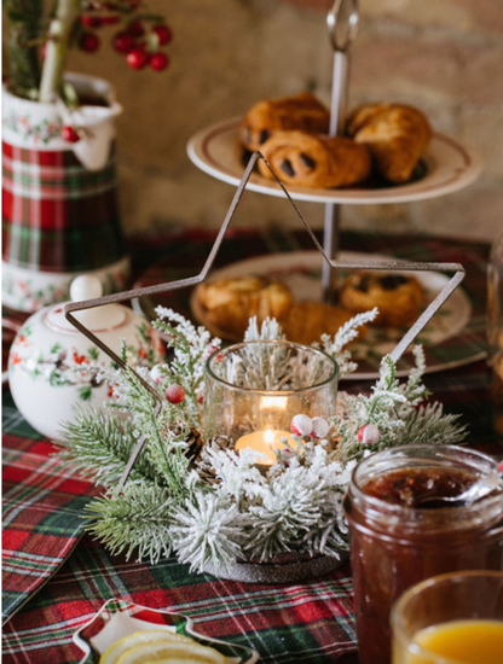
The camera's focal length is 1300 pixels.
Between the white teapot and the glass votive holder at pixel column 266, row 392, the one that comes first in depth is the glass votive holder.
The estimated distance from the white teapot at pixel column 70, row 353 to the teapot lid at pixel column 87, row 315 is 3.1 cm.
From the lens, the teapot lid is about 97.6 cm away.
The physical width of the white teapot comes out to 11.3 cm.
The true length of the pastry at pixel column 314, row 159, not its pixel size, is 9.3 cm.
